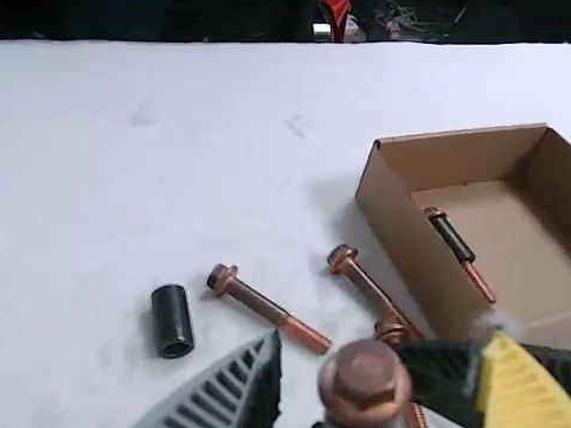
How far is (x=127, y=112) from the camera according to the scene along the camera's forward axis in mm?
450

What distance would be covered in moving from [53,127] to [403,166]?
272 mm

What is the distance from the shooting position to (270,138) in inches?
17.53

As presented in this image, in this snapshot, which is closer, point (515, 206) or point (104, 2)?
point (515, 206)

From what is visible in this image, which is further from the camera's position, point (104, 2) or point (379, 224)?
point (104, 2)

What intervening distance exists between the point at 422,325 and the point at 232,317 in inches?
4.94

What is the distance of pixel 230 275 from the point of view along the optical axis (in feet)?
1.07

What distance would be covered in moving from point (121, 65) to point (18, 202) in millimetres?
179

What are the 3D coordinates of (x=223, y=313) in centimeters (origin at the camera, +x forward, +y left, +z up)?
(32.0, 3.7, -6.0)

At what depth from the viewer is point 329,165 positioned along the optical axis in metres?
0.43

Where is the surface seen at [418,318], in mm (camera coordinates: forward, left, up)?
(349, -89, -69)

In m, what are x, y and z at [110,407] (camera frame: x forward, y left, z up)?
(0.274, 0.088, -0.098)

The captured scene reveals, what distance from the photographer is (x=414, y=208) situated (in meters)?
0.35

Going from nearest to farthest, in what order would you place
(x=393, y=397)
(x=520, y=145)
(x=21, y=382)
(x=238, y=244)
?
1. (x=393, y=397)
2. (x=21, y=382)
3. (x=238, y=244)
4. (x=520, y=145)

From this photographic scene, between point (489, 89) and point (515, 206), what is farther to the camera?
point (489, 89)

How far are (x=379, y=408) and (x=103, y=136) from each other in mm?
368

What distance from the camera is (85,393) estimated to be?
0.28 metres

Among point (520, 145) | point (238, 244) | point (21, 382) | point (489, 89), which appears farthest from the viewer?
point (489, 89)

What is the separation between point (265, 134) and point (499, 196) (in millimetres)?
213

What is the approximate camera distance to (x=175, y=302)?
0.30 m

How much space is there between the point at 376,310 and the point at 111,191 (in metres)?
0.20

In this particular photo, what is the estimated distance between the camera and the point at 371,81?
20.96 inches

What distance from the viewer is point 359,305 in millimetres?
341
